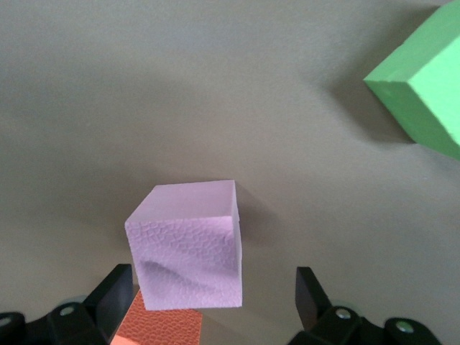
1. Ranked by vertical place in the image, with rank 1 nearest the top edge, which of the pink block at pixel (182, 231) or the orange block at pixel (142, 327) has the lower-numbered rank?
the pink block
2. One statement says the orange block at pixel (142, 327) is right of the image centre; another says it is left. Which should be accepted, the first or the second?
the second
